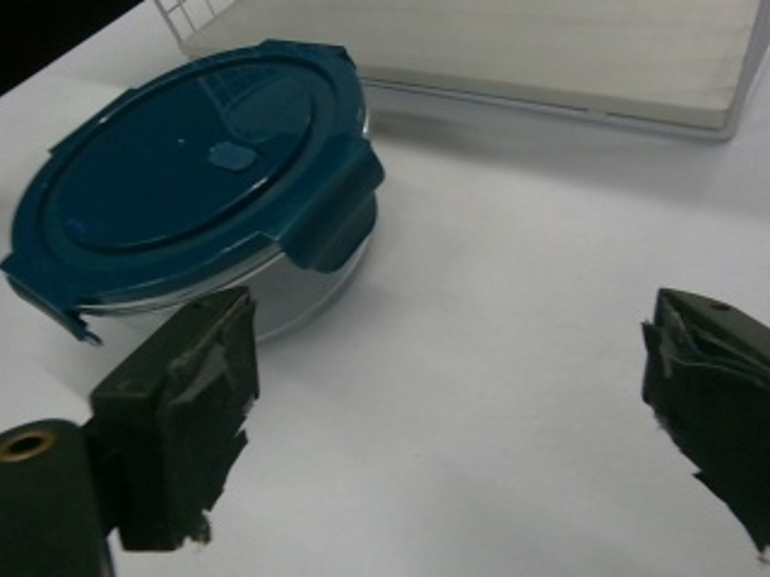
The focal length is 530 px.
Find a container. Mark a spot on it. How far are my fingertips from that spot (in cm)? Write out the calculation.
Where the fingertips would meet: pixel (447, 318), depth ≈ 11.2 cm
Container: pixel (203, 193), depth ≈ 18.5 cm
Ahead = object depth − fingertip depth = 18.5 − 11.2 = 7.3 cm
Right of the fingertips ≈ -8.1 cm
Down from the fingertips ≈ -4.0 cm
Total distance = √(ahead² + right² + down²) = √(7.3² + (-8.1)² + (-4.0)²) = 11.6 cm
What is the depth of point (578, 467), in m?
0.167
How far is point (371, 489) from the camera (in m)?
0.178
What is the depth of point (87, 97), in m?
0.421
